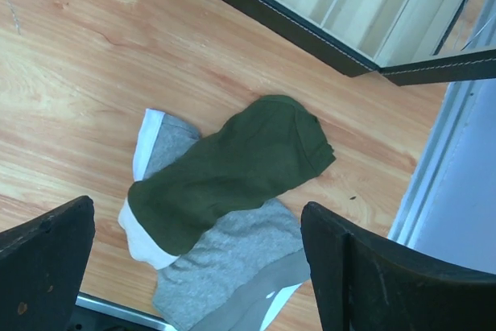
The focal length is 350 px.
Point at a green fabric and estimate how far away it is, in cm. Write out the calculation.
Location: (267, 153)
Endpoints: (140, 223), (317, 120)
Size in pixels = √((317 − 140)² + (223 − 120)²) = 205 px
True size ≈ 20.2 cm
Depth = focal length × true size ÷ size in pixels = 350 × 20.2 ÷ 205 = 34.5 cm
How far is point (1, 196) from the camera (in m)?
0.338
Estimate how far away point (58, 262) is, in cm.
11.1
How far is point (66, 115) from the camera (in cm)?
33.9
